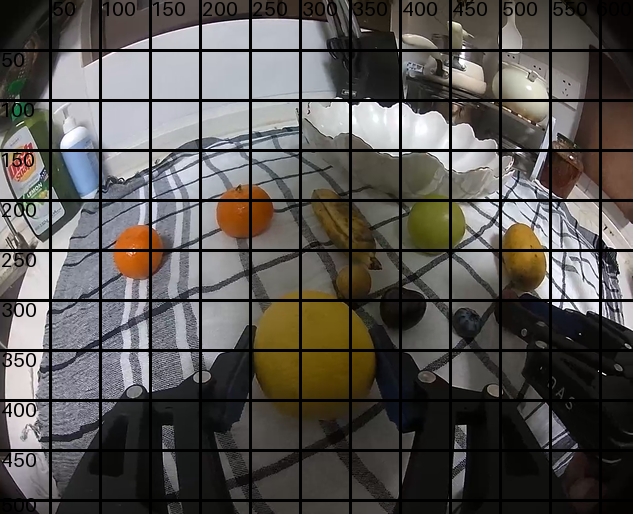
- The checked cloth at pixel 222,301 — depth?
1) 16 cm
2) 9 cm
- 1
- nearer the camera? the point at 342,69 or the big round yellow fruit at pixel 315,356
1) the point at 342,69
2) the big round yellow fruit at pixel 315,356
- 2
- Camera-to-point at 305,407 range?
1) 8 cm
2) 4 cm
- 1
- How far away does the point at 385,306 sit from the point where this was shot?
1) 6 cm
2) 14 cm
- 2
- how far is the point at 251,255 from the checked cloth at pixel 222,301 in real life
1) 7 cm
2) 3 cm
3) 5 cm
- 3
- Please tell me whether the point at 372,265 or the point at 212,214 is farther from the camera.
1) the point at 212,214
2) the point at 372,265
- 1
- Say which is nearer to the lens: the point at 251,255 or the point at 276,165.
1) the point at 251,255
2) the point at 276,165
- 1
